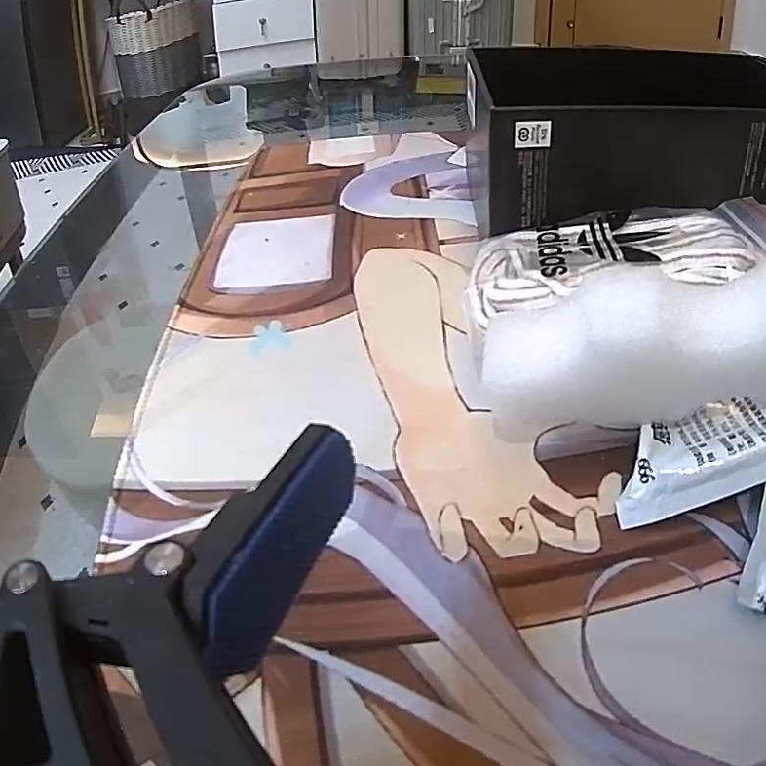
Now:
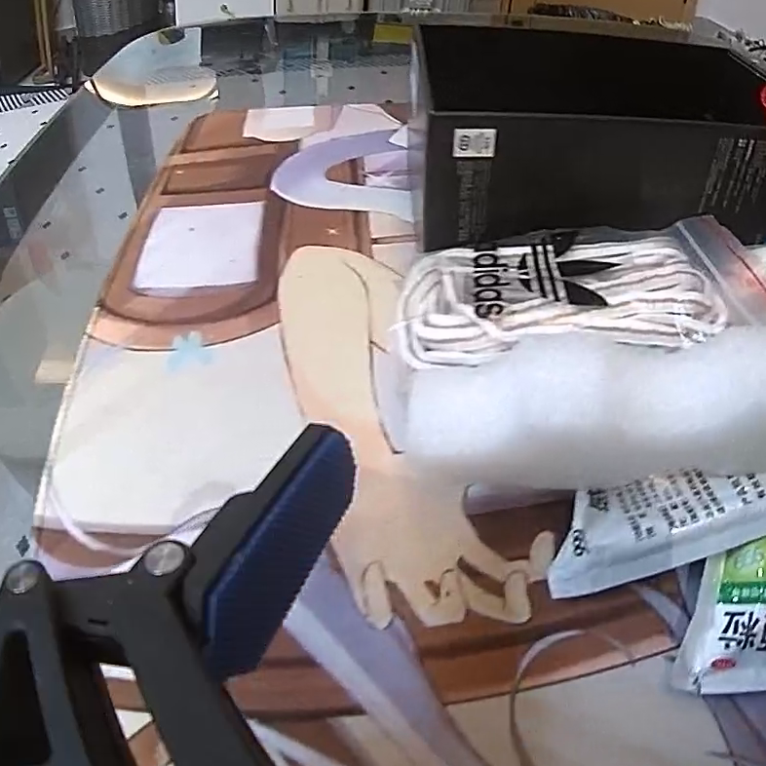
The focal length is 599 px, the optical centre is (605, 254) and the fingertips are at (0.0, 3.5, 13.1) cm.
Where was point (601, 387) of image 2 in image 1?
[656, 309]
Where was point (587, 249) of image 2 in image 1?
[639, 225]
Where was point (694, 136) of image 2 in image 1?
[729, 123]
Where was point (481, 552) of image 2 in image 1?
[552, 491]
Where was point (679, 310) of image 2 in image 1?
[726, 263]
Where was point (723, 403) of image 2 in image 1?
out of view
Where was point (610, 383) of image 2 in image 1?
[664, 306]
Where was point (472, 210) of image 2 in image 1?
[533, 198]
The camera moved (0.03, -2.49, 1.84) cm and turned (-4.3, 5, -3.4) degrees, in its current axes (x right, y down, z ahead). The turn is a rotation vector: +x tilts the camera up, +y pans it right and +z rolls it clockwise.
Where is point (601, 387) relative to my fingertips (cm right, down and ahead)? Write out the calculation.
Same point in image 1: (656, 309)
Lens distortion: small
Without the rotation = (656, 309) rotated by (4.3, -5, 3.4) degrees = (602, 265)
Parallax in y = 265 - 387 = -122 px
Pixels from centre = 265 - 254 = 11 px
Depth = (focal length * move down - pixels from centre * move ahead) / parallax = (599 * (-2.49) - 11 * 1.84) / (-122) = (-1491.51 - 20.24) / (-122) = -1511.75 / (-122) = 12.4 cm
Right of the camera = (x - centre x) * depth / focal length = (601 - 605) * 12.4 / 599 = -0.1 cm
Down from the camera = (y - centre y) * depth / focal length = (387 - 254) * 12.4 / 599 = 2.8 cm
From the fingertips = (right, down, depth) - fingertips = (-0.1, 2.8, 12.4) - (0.0, 3.5, 13.1) = (-0.1, -0.7, -0.7) cm
Would the fingertips close on that exact spot? yes
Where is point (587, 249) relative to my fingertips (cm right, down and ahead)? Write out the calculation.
Same point in image 1: (639, 225)
Lens distortion: small
Without the rotation = (639, 225) rotated by (4.3, -5, 3.4) degrees = (590, 180)
Parallax in y = 180 - 249 = -69 px
Pixels from centre = 180 - 254 = -74 px
Depth = (focal length * move down - pixels from centre * move ahead) / parallax = (599 * (-2.49) - (-74) * 1.84) / (-69) = (-1491.51 - (-136.16)) / (-69) = -1355.35 / (-69) = 19.6 cm
Right of the camera = (x - centre x) * depth / focal length = (587 - 605) * 19.6 / 599 = -0.6 cm
Down from the camera = (y - centre y) * depth / focal length = (249 - 254) * 19.6 / 599 = -0.2 cm
From the fingertips = (right, down, depth) - fingertips = (-0.6, -0.2, 19.6) - (0.0, 3.5, 13.1) = (-0.6, -3.7, 6.5) cm
Would the fingertips close on that exact spot? no
